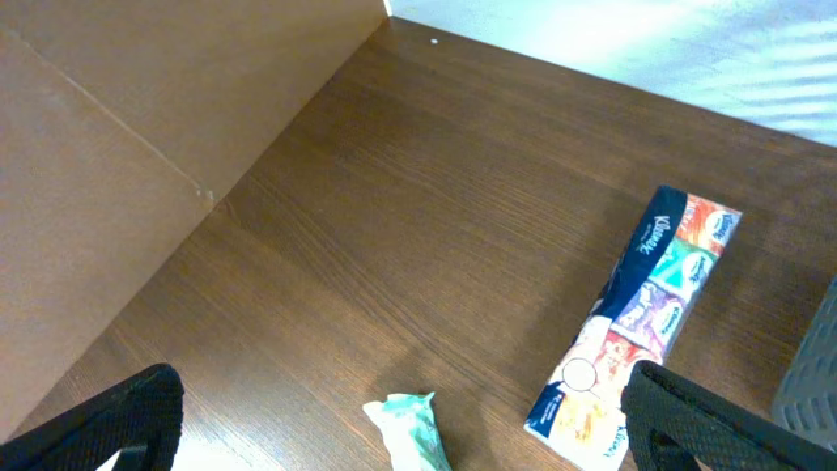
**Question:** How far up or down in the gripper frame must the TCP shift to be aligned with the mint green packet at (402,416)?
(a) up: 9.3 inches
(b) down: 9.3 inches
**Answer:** b

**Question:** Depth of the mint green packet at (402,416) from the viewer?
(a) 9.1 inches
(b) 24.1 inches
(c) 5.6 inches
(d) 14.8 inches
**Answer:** d

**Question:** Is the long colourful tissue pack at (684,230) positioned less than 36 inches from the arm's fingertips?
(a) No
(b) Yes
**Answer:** b

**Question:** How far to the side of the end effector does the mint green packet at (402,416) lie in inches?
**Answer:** Left: 0.6 inches.

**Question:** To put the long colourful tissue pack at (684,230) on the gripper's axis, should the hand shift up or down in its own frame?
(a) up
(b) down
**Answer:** b

